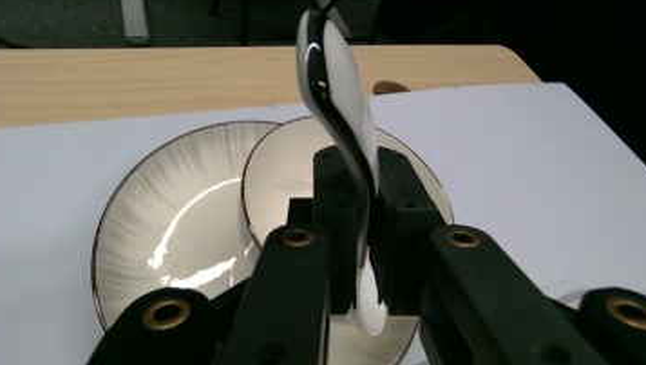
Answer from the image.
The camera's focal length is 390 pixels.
Need to know how much deeper the surface at x=482, y=206 is than the surface at x=37, y=362. Use inches. 5.2 in
Is the surface at x=47, y=116 in excess of 6 in from the lens? Answer yes or no. yes
Is the surface at x=44, y=277 less than 6.5 in out from the lens? Answer yes or no. no
Give me the depth of the surface at x=143, y=131. Use inches. 11.0 in
Camera distance of the surface at x=84, y=56 (inches)? 13.1 in
Is the surface at x=58, y=295 less than 5 in out from the lens? Answer yes or no. no
Q: distance between the surface at x=47, y=116 and the surface at x=58, y=295 (inches)? 5.9 in
